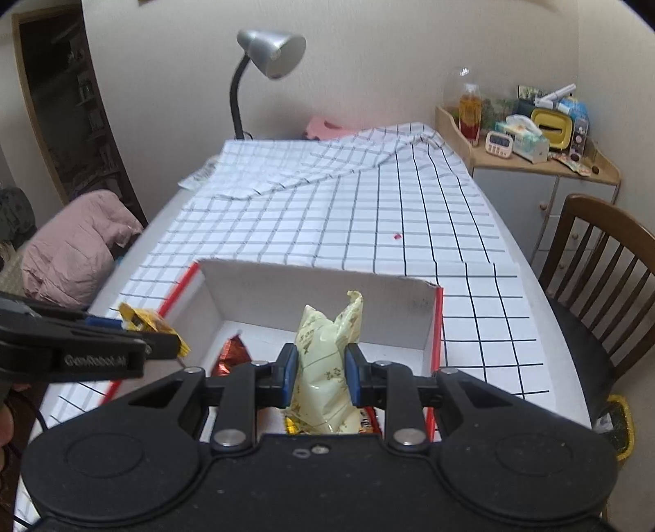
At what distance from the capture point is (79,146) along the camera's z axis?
2378mm

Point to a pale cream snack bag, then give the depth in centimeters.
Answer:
(327, 368), 13.2 centimeters

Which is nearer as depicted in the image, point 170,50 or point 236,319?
point 236,319

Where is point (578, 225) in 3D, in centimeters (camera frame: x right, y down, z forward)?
(75.8, -15.9, 65.1)

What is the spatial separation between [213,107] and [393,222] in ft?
2.661

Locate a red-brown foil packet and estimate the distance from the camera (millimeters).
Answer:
(231,356), 298 millimeters

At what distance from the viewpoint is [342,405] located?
0.420 ft

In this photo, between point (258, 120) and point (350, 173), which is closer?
point (350, 173)

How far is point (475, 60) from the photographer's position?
0.722m

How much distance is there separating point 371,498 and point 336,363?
0.301 feet

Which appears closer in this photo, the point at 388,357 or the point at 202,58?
the point at 388,357

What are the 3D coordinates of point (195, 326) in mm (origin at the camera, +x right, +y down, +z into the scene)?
(-156, 58, 353)

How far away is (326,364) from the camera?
133mm

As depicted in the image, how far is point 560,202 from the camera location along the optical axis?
688 mm

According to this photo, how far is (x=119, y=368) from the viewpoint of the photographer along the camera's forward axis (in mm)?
111

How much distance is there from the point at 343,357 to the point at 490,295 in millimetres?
351

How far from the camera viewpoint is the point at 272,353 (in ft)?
1.222

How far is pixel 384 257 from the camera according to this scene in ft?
1.578

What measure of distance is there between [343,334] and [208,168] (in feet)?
2.929
